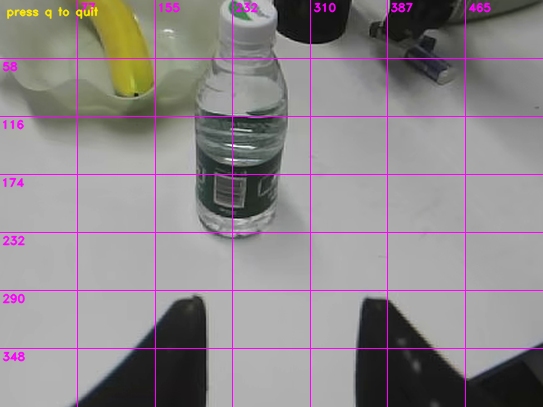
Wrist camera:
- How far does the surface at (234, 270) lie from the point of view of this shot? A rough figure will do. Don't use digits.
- sixteen inches
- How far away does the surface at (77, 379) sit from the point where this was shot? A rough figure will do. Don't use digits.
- fourteen inches
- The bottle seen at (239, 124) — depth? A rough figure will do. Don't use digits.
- fourteen inches
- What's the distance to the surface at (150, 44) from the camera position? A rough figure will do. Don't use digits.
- twenty-three inches
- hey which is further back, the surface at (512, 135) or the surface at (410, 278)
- the surface at (512, 135)
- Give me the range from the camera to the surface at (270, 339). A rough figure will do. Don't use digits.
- fifteen inches
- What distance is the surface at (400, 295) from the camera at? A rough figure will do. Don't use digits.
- sixteen inches
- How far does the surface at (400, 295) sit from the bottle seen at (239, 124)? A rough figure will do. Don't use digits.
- six inches
